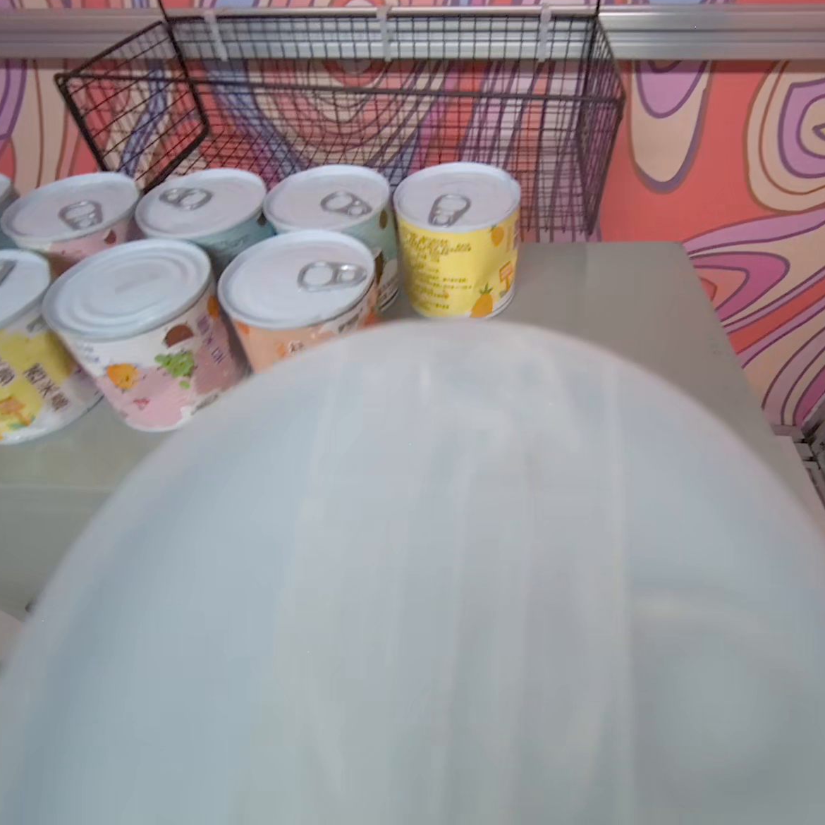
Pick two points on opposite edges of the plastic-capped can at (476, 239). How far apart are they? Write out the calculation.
Real size ≈ 7.0 cm
Edges: (400, 238), (519, 240)
Size in pixels = √((519 − 400)² + (240 − 238)²) = 119 px
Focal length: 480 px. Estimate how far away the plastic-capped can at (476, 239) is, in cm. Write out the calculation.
Distance = focal length × real size / size in pixels = 480 × 7.0 / 119 = 28.2 cm
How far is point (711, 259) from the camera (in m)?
0.553
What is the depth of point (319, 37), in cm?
40.4
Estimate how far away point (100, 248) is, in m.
0.279
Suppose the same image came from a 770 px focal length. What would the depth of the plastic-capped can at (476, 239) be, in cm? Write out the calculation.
Distance = focal length × real size / size in pixels = 770 × 7.0 / 119 = 45.3 cm
